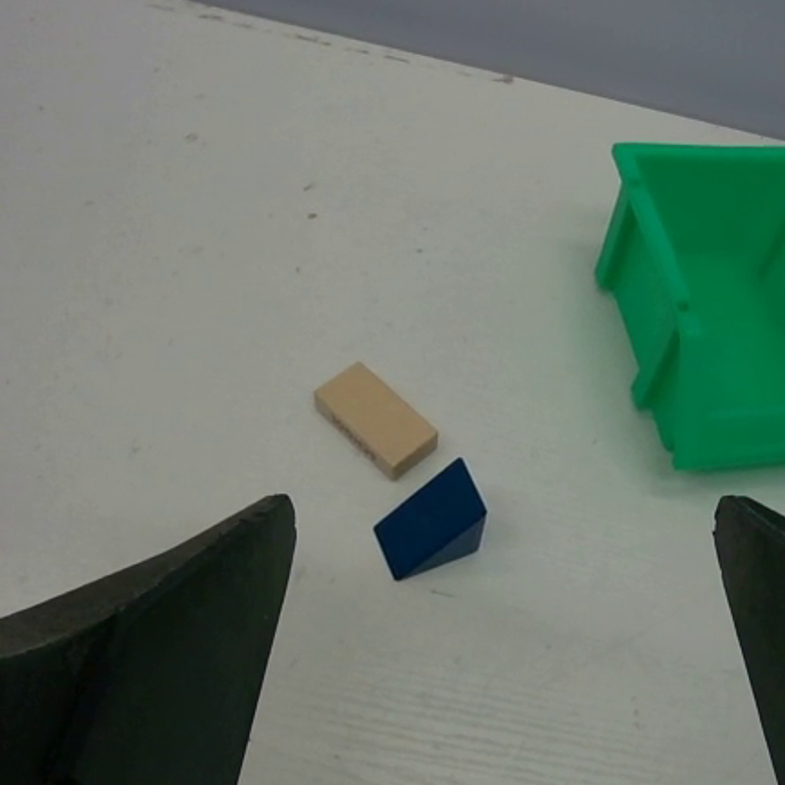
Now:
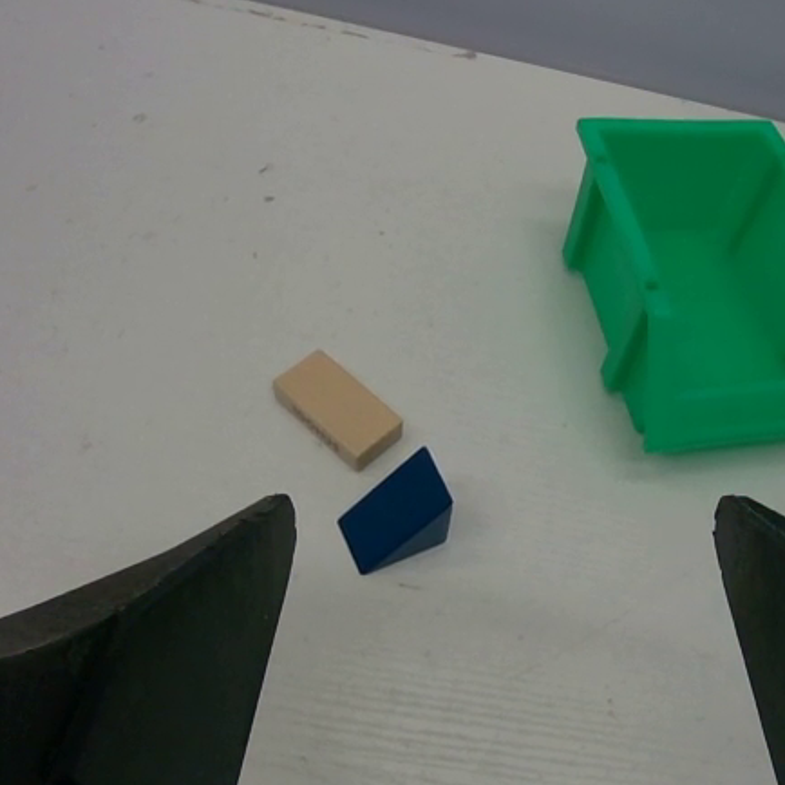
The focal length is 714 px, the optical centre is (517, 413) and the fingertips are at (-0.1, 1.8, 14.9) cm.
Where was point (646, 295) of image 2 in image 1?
[678, 316]
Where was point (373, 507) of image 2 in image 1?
[408, 515]
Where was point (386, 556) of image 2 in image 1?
[420, 563]
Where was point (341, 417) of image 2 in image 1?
[379, 427]
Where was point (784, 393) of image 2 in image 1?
out of view
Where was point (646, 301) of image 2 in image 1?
[678, 321]
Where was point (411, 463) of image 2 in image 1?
[446, 474]
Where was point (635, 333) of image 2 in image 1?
[667, 353]
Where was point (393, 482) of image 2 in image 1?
[428, 491]
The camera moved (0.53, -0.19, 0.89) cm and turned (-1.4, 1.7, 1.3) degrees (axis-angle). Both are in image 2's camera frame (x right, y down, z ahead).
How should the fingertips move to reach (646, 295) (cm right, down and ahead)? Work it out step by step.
Match in image 1: (678, 316)
Lens distortion: small
Without the rotation = (678, 316) rotated by (1.4, -1.7, -1.3) degrees = (654, 295)
Shift in x = 654 − 646 = 8 px, too small to triangulate
Estimated depth ≈ 31.6 cm
Right of the camera = (x − centre x) × depth / focal length = (646 − 517) × 31.6 / 714 = 5.7 cm
Down from the camera = (y − centre y) × depth / focal length = (295 − 413) × 31.6 / 714 = -5.2 cm
From the fingertips = (right, down, depth) − fingertips = (5.7, -5.2, 31.6) − (-0.1, 1.8, 14.9) = (5.8, -7.0, 16.7) cm
Between the fingers? no
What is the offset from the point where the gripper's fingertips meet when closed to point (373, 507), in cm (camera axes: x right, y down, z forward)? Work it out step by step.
Match in image 1: (408, 515)
Lens distortion: small
Without the rotation = (408, 515) rotated by (1.4, -1.7, -1.3) degrees = (389, 500)
Shift in x = 389 − 373 = 16 px
Pixels from centre = 389 − 517 = -128 px
Depth = (focal length × move right − pixels from centre × move ahead) / shift = (714 × 0.53 − (-128) × 0.89) / 16 = (378.42 − (-113.92)) / 16 = 492.34 / 16 = 30.8 cm
Right of the camera = (x − centre x) × depth / focal length = (373 − 517) × 30.8 / 714 = -6.2 cm
Down from the camera = (y − centre y) × depth / focal length = (507 − 413) × 30.8 / 714 = 4.1 cm
From the fingertips = (right, down, depth) − fingertips = (-6.2, 4.1, 30.8) − (-0.1, 1.8, 14.9) = (-6.1, 2.3, 15.9) cm
Between the fingers? no
